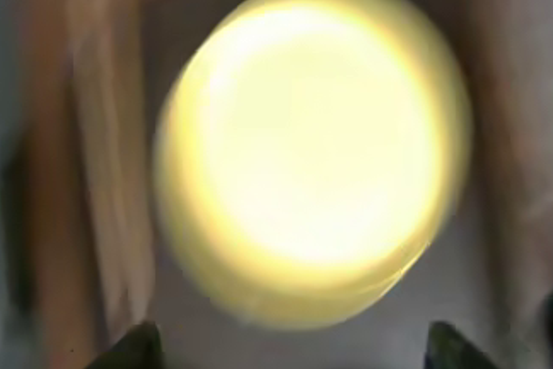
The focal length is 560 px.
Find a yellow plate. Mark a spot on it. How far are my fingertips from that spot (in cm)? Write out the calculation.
Where the fingertips would meet: at (285, 368), depth: about 9.5 cm
Yellow plate: at (313, 142), depth: about 33.4 cm
Ahead = object depth - fingertip depth = 33.4 - 9.5 = 23.9 cm
Right of the fingertips: about 1.6 cm
Down from the fingertips: about -4.8 cm
Distance = sqrt(ahead^2 + right^2 + down^2) = sqrt(23.9^2 + 1.6^2 + (-4.8)^2) = 24.4 cm
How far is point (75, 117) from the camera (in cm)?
43.4
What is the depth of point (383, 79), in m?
0.311
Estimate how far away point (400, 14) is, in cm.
30.9
